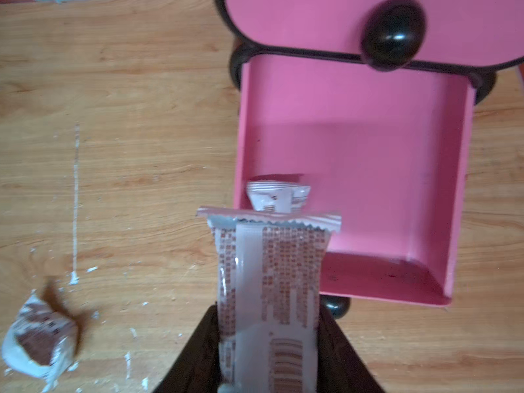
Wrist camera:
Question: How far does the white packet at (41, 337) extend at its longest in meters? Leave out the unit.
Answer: 0.062

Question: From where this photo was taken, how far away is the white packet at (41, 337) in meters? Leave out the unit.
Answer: 0.200

